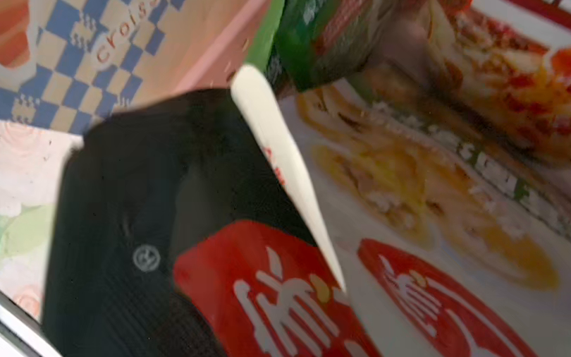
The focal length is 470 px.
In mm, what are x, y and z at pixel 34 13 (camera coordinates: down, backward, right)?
(-51, -149, -84)

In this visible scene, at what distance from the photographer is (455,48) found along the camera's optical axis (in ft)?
0.86

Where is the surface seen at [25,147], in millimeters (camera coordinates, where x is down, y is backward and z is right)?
(-22, -348, -205)

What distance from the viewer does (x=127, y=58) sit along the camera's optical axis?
20.5 cm

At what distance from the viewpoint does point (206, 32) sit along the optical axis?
0.834 feet

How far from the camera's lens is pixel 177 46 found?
0.24 metres

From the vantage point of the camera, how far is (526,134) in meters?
0.28

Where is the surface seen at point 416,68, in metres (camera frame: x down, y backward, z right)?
(-0.061, -0.303, 0.076)

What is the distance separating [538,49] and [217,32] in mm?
153

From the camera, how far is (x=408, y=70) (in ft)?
0.99

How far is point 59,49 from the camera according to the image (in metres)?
0.17

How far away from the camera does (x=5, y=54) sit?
0.476ft

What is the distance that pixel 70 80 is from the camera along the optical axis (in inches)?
7.02
